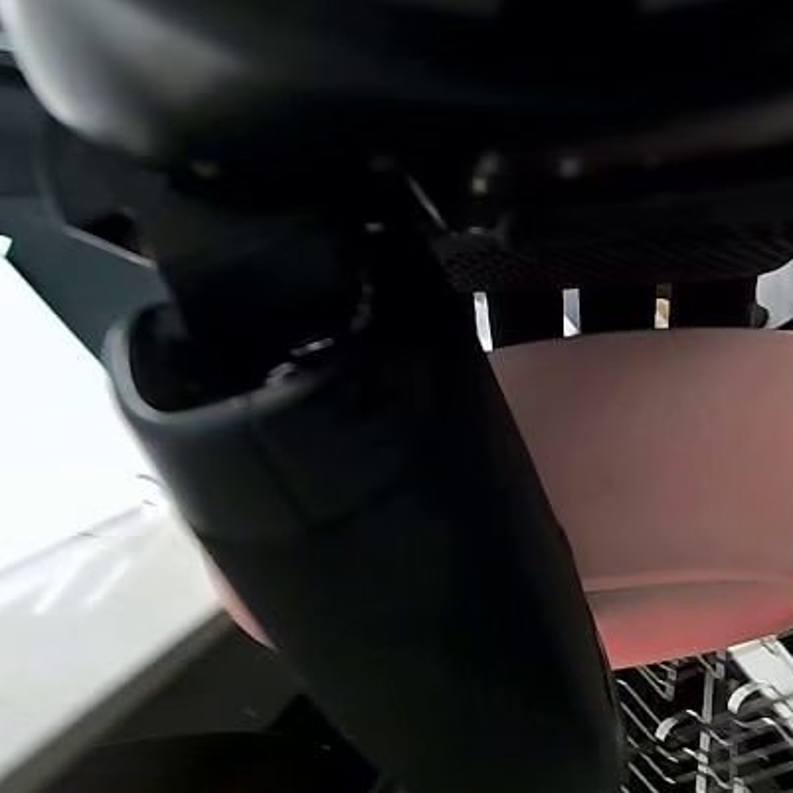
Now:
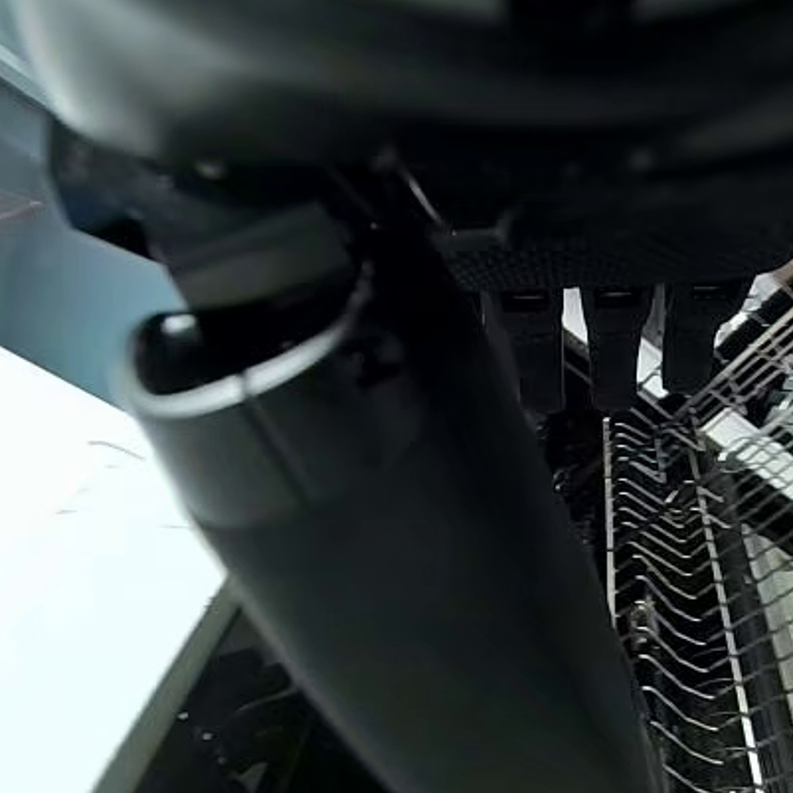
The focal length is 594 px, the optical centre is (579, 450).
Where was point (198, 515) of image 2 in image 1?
on the gripper
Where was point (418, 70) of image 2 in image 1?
on the gripper
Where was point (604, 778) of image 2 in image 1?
on the gripper
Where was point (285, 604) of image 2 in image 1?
on the gripper
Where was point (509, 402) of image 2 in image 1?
on the gripper
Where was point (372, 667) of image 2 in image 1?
on the gripper
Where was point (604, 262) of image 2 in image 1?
on the gripper
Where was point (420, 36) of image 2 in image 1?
on the gripper
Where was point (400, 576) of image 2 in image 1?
on the gripper
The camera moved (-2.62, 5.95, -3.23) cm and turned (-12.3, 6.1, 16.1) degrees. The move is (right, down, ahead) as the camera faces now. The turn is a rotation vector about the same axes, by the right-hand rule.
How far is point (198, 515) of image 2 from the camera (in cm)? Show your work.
In image 1: it moves with the camera, so can't triangulate
Depth by eye ~ 5.2 cm
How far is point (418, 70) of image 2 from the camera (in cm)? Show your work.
In image 1: it moves with the camera, so can't triangulate
Depth by eye ~ 4.0 cm
